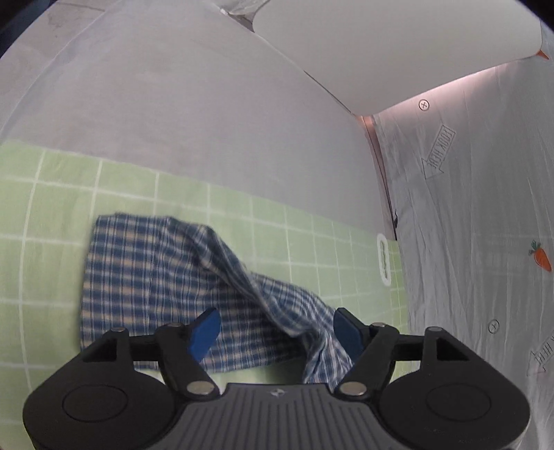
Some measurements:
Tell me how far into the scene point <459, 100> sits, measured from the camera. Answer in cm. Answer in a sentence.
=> In camera coordinates, point <459, 100> has a depth of 41.0 cm.
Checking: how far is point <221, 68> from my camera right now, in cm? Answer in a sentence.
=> From where the picture was taken, point <221, 68> is about 24.7 cm away.
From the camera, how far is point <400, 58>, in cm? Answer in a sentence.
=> Point <400, 58> appears at a camera distance of 35.6 cm.
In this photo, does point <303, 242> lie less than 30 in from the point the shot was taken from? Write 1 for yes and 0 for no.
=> 1
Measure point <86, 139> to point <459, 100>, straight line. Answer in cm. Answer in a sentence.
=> The segment joining point <86, 139> and point <459, 100> has a length of 68.2 cm.
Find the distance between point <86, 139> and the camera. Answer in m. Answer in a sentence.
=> From the viewpoint of this photo, point <86, 139> is 0.135 m away.
